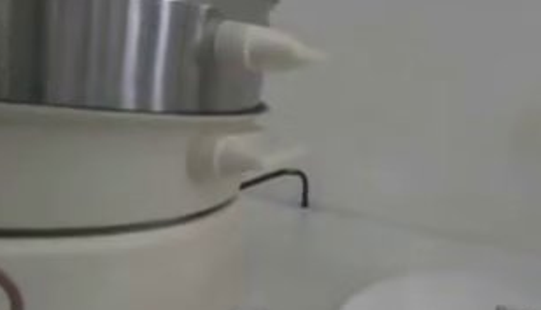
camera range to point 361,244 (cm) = 60.6
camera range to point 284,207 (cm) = 71.5
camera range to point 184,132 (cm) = 30.2
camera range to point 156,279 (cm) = 31.4
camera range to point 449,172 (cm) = 66.8
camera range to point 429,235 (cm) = 66.3
